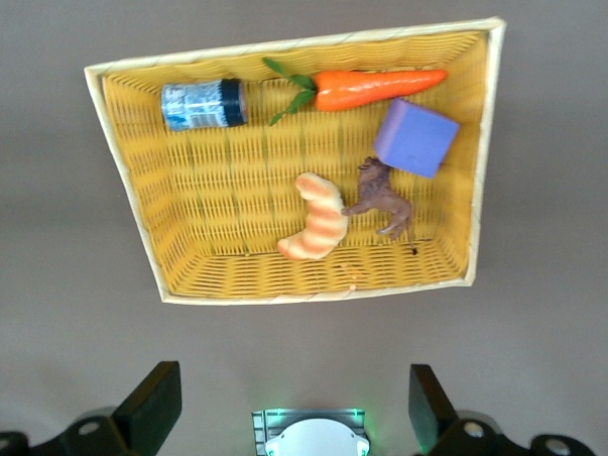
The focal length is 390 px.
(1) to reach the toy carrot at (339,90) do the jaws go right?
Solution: Yes.
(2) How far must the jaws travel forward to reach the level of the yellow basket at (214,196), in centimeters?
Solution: 33.2 centimeters.
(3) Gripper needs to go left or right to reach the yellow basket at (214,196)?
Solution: Left.
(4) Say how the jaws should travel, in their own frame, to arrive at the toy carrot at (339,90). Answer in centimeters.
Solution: Right by 2.8 centimeters / up by 17.4 centimeters / forward by 25.5 centimeters.
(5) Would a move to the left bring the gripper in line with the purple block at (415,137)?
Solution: No.
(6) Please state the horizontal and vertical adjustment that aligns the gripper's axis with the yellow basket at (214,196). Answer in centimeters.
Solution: Left by 12.4 centimeters / up by 6.5 centimeters.
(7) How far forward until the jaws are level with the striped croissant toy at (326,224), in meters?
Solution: 0.308 meters.
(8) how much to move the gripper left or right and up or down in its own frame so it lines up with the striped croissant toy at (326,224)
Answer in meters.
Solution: Right by 0.015 meters / up by 0.032 meters.
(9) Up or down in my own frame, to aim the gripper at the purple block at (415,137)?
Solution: Up.
